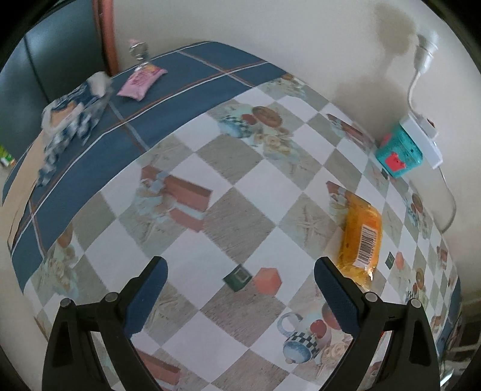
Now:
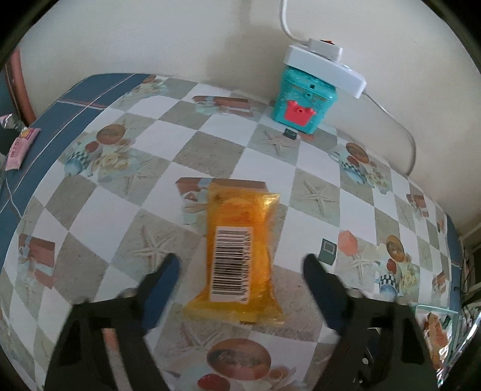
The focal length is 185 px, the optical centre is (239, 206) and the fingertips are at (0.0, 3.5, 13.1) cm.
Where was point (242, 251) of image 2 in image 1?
[373, 241]
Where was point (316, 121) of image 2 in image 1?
[402, 172]
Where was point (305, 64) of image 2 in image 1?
[413, 132]
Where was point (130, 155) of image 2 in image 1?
[291, 145]
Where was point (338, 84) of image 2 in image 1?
[425, 155]
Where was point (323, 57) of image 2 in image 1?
[425, 133]
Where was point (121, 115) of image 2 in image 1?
[272, 102]
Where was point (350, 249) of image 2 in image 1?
[399, 265]
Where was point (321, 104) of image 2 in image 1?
[411, 163]
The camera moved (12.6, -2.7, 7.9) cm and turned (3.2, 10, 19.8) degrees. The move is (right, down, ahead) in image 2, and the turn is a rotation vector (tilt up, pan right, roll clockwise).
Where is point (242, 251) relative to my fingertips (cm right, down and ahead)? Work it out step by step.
In image 1: (373, 241)
Lens distortion: too large to triangulate
Depth ≈ 11.3 cm
Right of the camera = (x − centre x) × depth / focal length = (242 − 239) × 11.3 / 185 = 0.2 cm
Down from the camera = (y − centre y) × depth / focal length = (251 − 206) × 11.3 / 185 = 2.7 cm
From the fingertips = (right, down, depth) − fingertips = (0.2, 2.7, 11.3) − (0.0, 3.5, 13.1) = (0.2, -0.8, -1.8) cm
Between the fingers? maybe
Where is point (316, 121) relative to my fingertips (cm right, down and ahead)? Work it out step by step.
In image 1: (402, 172)
Lens distortion: too large to triangulate
Depth ≈ 23.6 cm
Right of the camera ≈ 11.4 cm
Down from the camera ≈ -12.5 cm
From the fingertips = (right, down, depth) − fingertips = (11.4, -12.5, 23.6) − (0.0, 3.5, 13.1) = (11.4, -16.0, 10.5) cm
Between the fingers? no
